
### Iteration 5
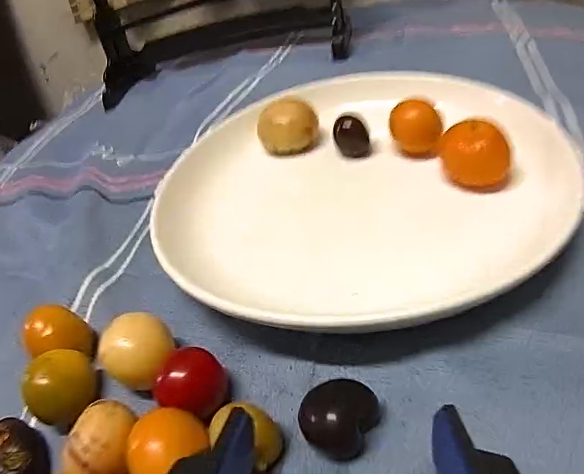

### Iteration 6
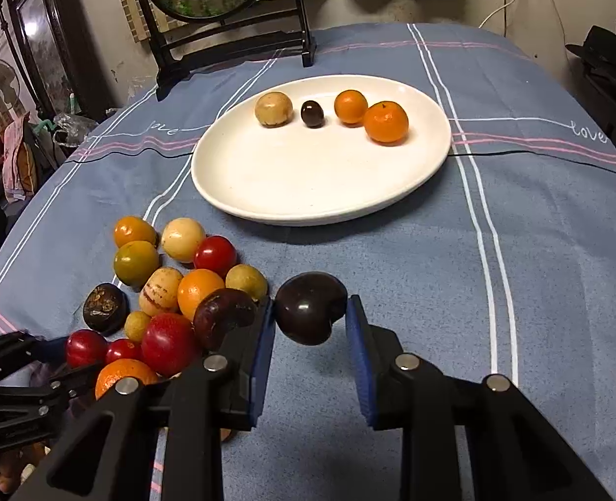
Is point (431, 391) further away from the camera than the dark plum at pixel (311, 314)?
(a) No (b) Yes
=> a
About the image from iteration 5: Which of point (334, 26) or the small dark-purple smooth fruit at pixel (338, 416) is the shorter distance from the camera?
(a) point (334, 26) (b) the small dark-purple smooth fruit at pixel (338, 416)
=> b
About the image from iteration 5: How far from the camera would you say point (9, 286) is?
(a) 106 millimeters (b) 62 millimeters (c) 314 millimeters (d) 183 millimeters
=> c
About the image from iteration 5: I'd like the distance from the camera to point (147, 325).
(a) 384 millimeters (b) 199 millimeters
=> b
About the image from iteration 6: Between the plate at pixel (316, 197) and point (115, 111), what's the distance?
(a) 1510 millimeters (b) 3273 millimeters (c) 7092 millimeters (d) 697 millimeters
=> a
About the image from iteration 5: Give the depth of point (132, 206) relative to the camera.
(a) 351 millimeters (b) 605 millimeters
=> a
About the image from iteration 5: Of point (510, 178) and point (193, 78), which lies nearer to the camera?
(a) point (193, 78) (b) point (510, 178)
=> b
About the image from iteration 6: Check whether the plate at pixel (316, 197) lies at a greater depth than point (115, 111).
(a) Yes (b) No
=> b
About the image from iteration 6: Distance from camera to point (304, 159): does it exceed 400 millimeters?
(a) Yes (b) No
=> b
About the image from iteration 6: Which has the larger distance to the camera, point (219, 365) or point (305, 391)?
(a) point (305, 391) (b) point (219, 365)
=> a
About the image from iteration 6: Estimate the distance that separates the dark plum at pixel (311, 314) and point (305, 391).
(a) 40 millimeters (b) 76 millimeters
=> b
